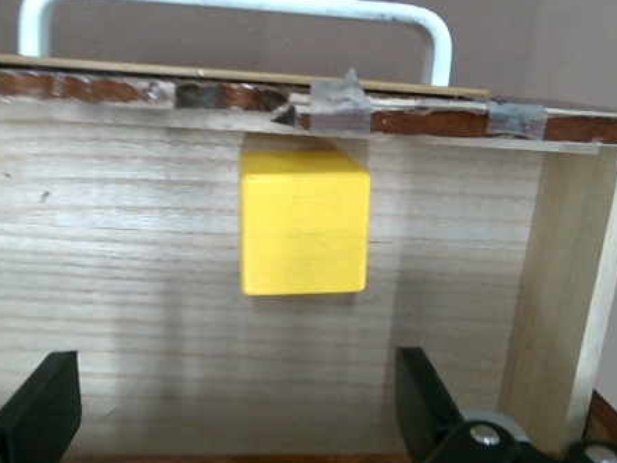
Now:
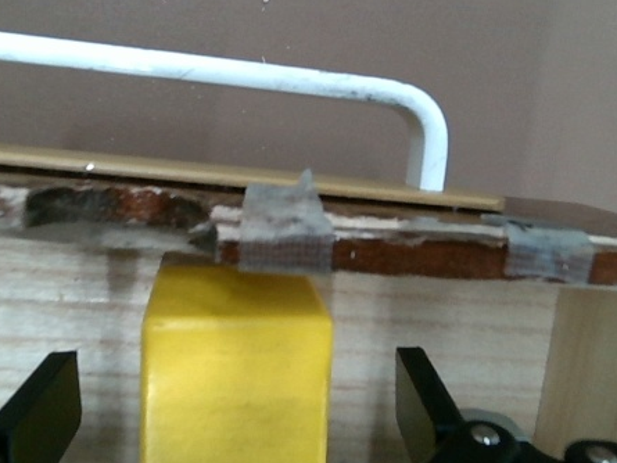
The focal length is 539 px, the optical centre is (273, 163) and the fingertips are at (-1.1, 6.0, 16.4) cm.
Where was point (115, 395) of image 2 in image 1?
[209, 248]
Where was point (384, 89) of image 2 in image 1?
[405, 12]
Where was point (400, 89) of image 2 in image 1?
[416, 11]
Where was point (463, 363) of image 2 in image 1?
[467, 224]
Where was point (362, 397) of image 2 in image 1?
[390, 249]
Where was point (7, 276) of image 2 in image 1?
[129, 162]
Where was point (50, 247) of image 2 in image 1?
[159, 140]
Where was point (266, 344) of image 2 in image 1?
[324, 191]
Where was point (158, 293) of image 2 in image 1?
[247, 162]
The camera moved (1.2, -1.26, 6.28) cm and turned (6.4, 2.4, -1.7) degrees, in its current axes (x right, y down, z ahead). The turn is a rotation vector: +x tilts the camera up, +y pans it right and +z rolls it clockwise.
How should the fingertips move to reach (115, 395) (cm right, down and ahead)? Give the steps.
In image 1: (209, 248)
Lens distortion: small
With the camera's turn undone = (209, 248) rotated by (-6.4, -2.4, 1.7) degrees = (181, 309)
Parallax in y = 309 - 395 = -86 px
Pixels from centre = 309 - 163 = 146 px
Depth = (focal length · move down - pixels from centre · move ahead) / parallax = (539 · (-1.26) - 146 · 6.28) / (-86) = (-679.14 - 916.88) / (-86) = -1596.02 / (-86) = 18.6 cm
Right of the camera = (x - centre x) · depth / focal length = (115 - 273) · 18.6 / 539 = -5.5 cm
Down from the camera = (y - centre y) · depth / focal length = (395 - 163) · 18.6 / 539 = 8.0 cm
From the fingertips = (right, down, depth) - fingertips = (-5.5, 8.0, 18.6) - (-1.1, 6.0, 16.4) = (-4.4, 2.0, 2.2) cm
If I closed now, would that point be between the fingertips? no
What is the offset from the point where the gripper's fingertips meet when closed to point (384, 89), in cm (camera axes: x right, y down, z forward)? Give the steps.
In image 1: (405, 12)
Lens distortion: small
With the camera's turn undone = (405, 12) rotated by (-6.4, -2.4, 1.7) degrees = (382, 80)
Parallax in y = 80 - 89 = -9 px, too small to triangulate
Depth by eye ≈ 14.9 cm
Right of the camera = (x - centre x) · depth / focal length = (384 - 273) · 14.9 / 539 = 3.1 cm
Down from the camera = (y - centre y) · depth / focal length = (89 - 163) · 14.9 / 539 = -2.0 cm
From the fingertips = (right, down, depth) - fingertips = (3.1, -2.0, 14.9) - (-1.1, 6.0, 16.4) = (4.2, -8.0, -1.5) cm
If I closed now, would that point be between the fingertips? no
